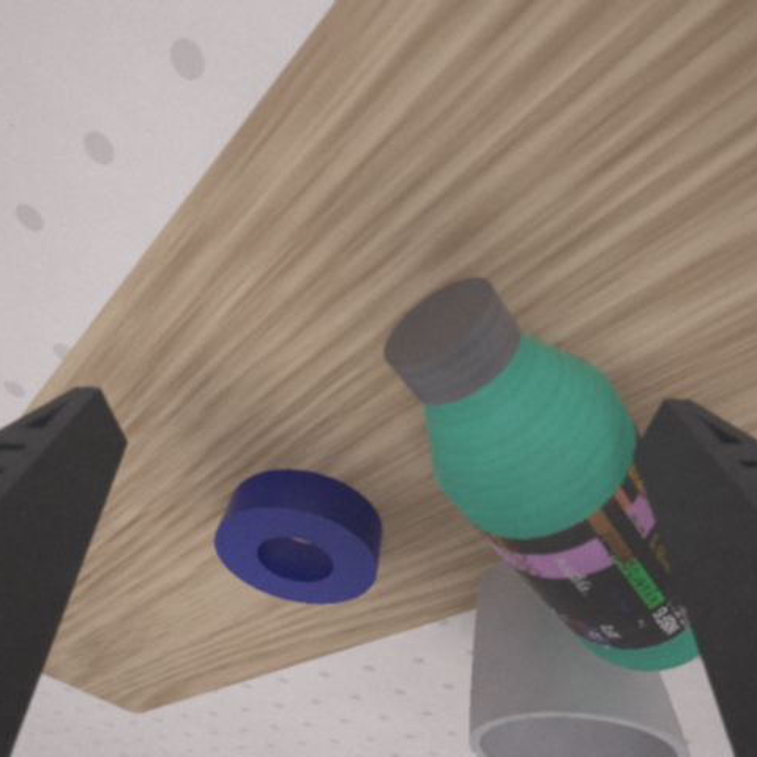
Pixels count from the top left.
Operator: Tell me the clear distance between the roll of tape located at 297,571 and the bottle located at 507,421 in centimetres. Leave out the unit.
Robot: 5.2
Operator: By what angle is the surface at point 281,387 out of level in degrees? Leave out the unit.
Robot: 0
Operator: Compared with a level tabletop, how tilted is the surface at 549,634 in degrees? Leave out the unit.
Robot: 85
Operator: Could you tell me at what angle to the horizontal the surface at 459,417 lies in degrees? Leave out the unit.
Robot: 32
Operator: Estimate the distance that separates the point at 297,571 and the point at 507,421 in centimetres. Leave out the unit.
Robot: 14.3
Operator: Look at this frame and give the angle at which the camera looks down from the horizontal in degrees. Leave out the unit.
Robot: 52
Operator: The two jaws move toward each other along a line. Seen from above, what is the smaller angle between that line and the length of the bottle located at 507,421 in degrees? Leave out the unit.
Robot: 52
